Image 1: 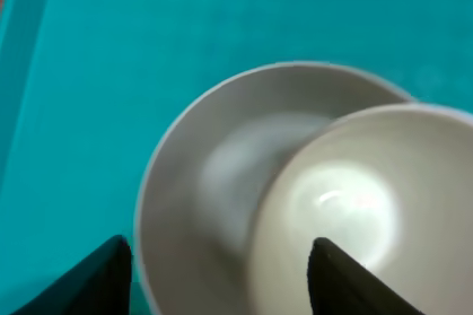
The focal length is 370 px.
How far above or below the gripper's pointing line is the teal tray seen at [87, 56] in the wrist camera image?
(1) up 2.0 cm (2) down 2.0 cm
1

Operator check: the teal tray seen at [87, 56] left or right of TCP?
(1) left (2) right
1

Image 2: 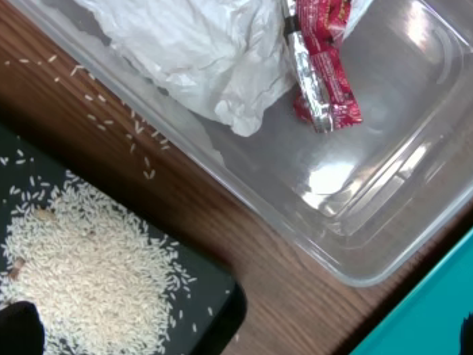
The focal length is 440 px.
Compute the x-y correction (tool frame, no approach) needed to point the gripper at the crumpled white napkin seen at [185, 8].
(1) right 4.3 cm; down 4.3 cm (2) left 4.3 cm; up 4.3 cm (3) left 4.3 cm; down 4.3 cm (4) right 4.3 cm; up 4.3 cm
2

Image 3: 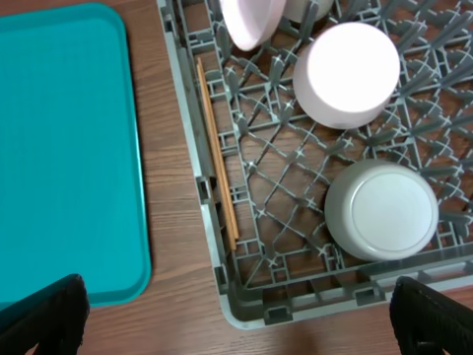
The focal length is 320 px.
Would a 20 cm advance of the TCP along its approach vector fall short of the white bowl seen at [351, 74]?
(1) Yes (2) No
1

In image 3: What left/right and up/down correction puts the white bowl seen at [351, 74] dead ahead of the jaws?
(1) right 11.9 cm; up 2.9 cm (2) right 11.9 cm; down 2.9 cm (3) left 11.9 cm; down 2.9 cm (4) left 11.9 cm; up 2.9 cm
1

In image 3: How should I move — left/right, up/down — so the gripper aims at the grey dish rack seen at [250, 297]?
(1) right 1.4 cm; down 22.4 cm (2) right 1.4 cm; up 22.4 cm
1

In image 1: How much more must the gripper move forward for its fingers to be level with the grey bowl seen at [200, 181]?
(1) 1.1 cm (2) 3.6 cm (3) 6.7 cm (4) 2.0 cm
3

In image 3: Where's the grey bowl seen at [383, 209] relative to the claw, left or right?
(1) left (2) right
2

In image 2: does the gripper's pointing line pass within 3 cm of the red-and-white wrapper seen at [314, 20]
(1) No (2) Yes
1

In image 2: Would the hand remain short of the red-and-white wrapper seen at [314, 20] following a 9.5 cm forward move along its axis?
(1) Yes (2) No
1

